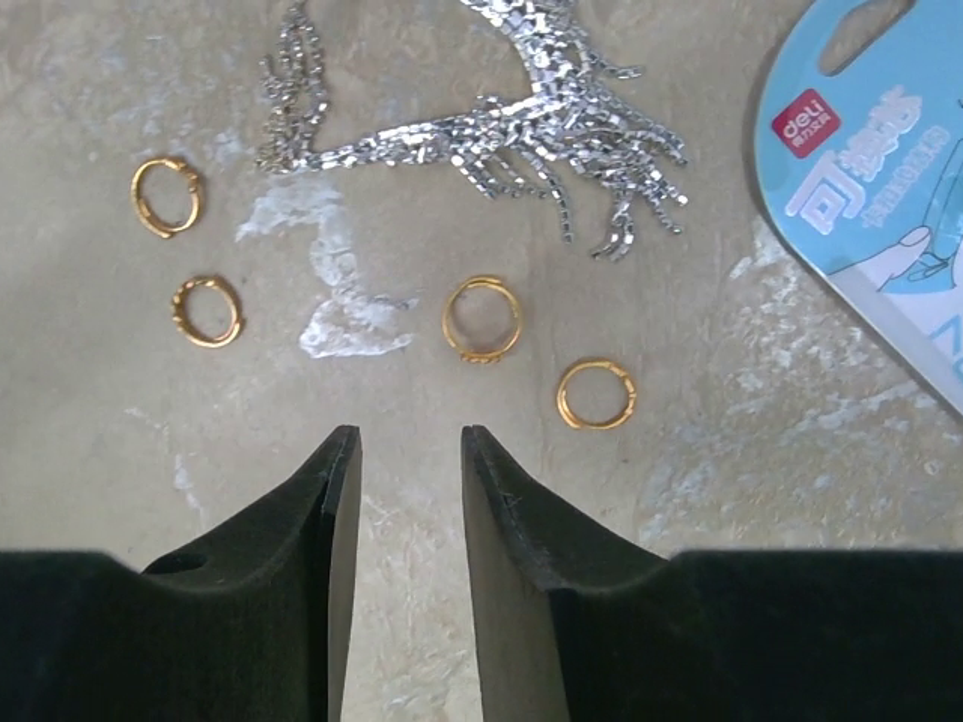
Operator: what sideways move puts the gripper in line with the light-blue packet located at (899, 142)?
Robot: right by 113 mm
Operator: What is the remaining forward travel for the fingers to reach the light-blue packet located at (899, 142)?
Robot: 53 mm
